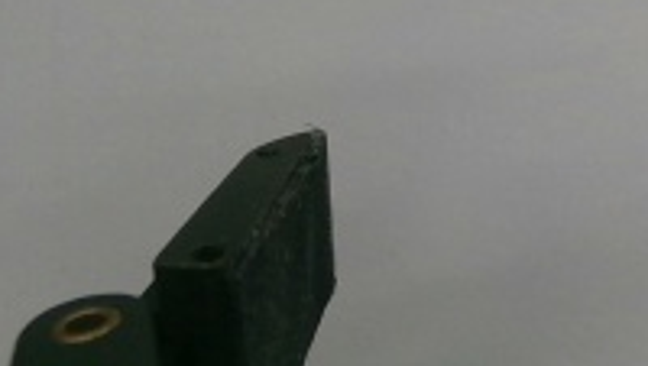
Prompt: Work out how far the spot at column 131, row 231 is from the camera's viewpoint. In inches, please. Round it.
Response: 7 in

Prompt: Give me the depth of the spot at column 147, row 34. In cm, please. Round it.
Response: 21 cm

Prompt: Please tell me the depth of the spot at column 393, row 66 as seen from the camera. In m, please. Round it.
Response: 0.20 m

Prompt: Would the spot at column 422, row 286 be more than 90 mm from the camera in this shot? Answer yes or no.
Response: Yes

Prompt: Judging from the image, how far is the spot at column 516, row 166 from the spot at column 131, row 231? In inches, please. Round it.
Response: 4 in

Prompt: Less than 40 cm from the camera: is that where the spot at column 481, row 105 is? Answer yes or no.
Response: Yes

